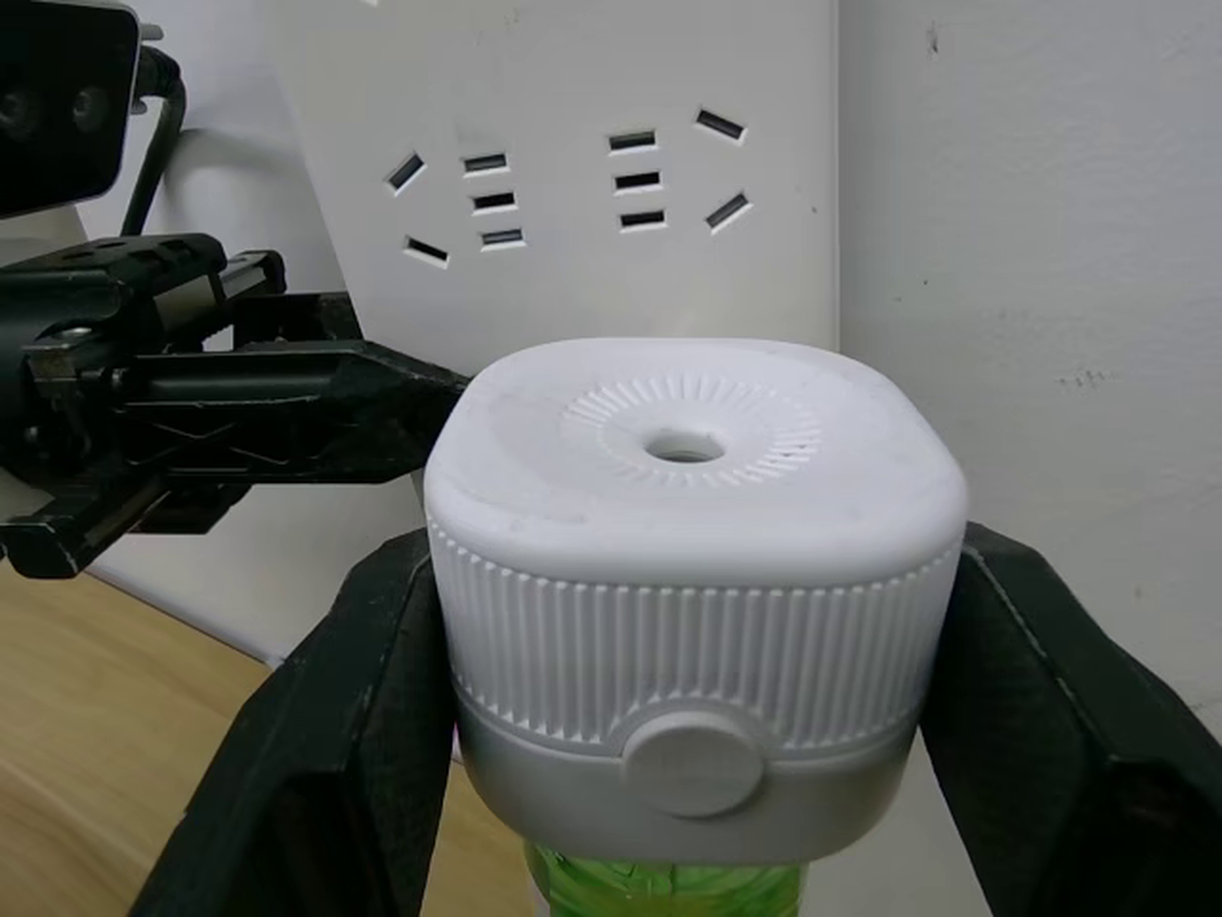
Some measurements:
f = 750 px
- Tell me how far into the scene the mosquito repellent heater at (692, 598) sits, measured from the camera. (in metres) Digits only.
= 0.064
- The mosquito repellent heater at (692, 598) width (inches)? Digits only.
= 2.0
